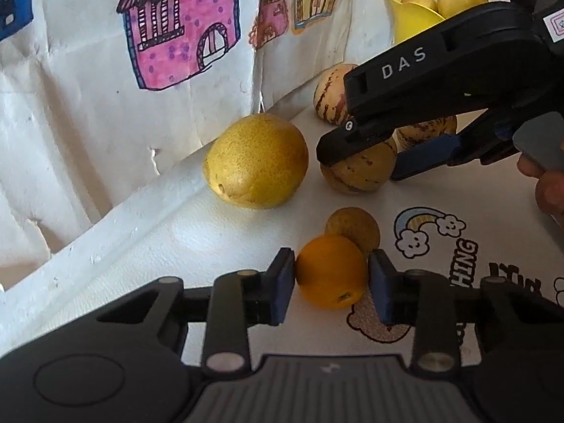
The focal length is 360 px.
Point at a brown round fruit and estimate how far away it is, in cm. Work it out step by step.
Position in the image: (328, 95)
Opposite edges: (328, 122), (337, 64)
Apparent size = √((337 - 328)² + (122 - 64)²) = 59 px
Real size ≈ 5.1 cm
Depth = focal length × real size / apparent size = 360 × 5.1 / 59 = 31.1 cm
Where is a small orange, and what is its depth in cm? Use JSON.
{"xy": [331, 273], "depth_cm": 13.6}
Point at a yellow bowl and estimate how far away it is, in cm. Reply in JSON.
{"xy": [412, 19], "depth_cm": 37.3}
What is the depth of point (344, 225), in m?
0.179
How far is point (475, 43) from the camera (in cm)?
11.4
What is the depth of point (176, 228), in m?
0.184
